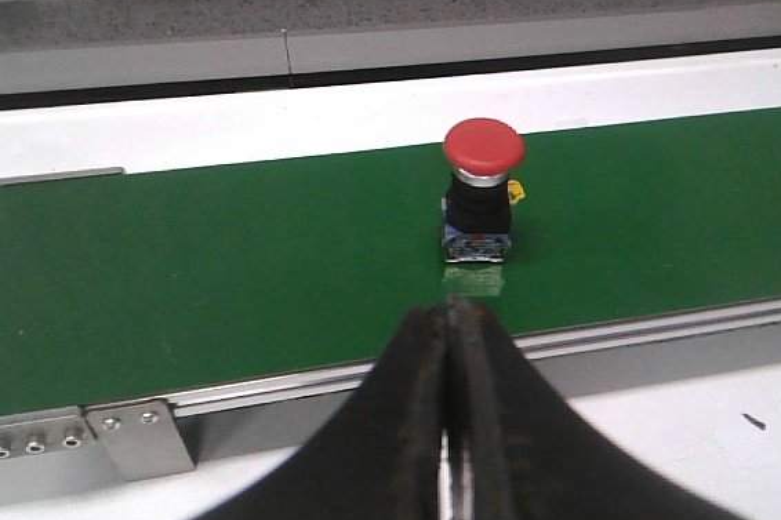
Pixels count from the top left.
- With x increasing toward the image's left edge, which of the red button located at column 483, row 146 or the metal bracket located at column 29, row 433 has the smaller x?
- the red button
- If the arm picks up the metal bracket and sets it down on the red button located at column 483, row 146, is its sideways motion in the image rightward?
- yes
